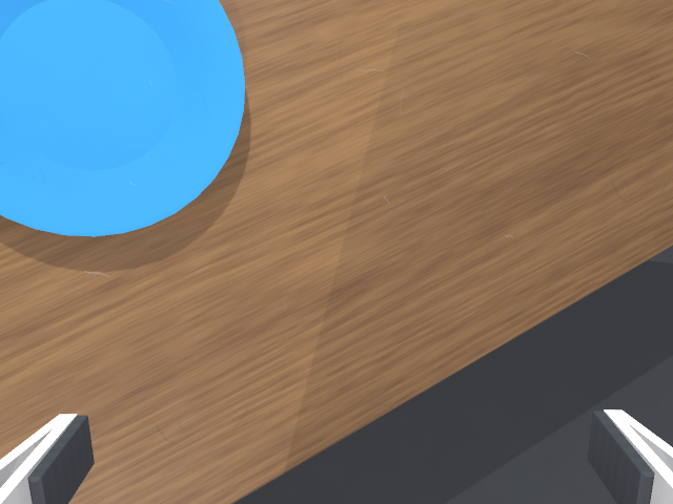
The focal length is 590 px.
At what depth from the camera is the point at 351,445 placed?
0.871 metres

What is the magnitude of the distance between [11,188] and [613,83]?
17.10 inches

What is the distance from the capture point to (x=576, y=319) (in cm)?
95.5

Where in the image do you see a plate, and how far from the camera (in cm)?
(114, 110), 35.3 cm

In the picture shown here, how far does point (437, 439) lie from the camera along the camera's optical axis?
0.794 metres

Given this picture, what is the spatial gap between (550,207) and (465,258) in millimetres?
83

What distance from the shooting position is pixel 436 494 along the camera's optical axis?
27.13 inches

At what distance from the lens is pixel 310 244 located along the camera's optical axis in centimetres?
40.0

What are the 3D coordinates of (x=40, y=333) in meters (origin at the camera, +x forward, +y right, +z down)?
(0.353, -0.176, 0.049)

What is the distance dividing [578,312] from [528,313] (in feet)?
1.899

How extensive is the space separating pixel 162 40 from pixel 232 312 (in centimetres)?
17.5

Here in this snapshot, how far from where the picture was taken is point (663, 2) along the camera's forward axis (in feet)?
1.566

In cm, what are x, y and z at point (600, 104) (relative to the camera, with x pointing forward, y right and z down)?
(46.5, 20.8, -11.6)

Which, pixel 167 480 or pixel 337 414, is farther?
pixel 337 414

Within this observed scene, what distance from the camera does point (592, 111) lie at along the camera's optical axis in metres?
0.463

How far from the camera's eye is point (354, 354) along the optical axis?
41.5 cm

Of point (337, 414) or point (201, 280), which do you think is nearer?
point (201, 280)

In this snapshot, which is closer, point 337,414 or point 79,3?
point 79,3
